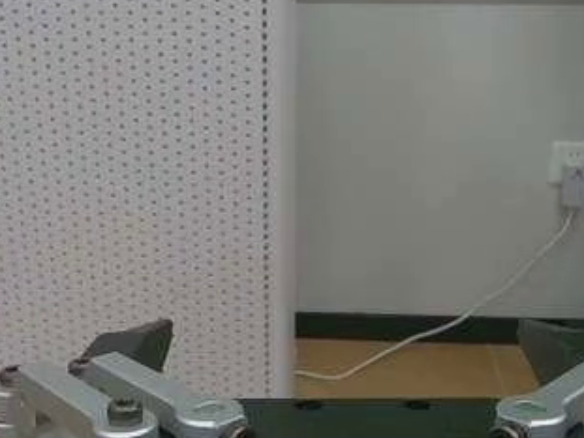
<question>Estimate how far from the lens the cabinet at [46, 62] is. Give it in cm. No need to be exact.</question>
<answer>88 cm</answer>
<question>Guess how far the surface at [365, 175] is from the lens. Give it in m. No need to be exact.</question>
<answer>1.46 m</answer>
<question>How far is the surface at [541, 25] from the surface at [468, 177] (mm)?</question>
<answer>319 mm</answer>
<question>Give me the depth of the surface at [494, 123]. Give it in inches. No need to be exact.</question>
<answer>55 in</answer>
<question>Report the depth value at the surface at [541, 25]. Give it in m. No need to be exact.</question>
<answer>1.33 m</answer>
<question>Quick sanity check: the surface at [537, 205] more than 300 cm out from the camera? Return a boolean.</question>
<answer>False</answer>
